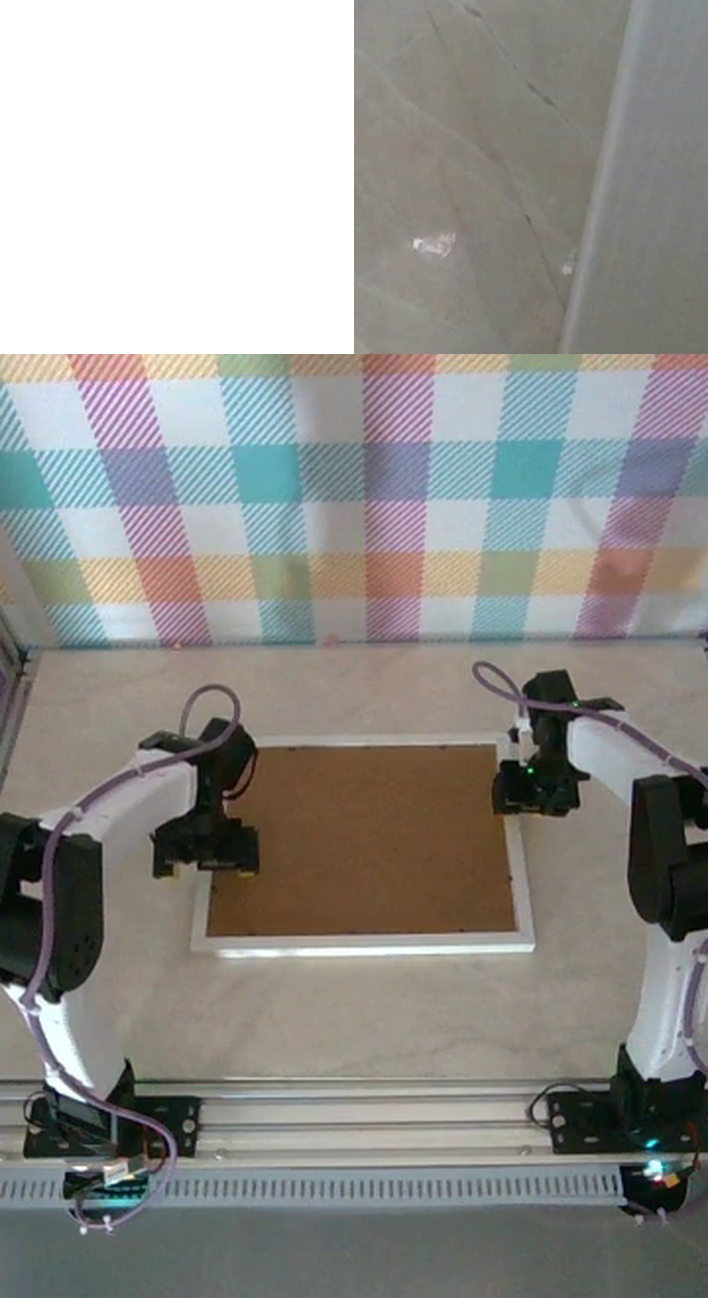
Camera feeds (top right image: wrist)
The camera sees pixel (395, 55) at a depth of 10 cm.
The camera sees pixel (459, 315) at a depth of 11 cm.
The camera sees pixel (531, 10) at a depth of 9 cm.
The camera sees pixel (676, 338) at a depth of 9 cm.
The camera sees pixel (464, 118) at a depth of 10 cm.
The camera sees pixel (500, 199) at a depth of 10 cm.
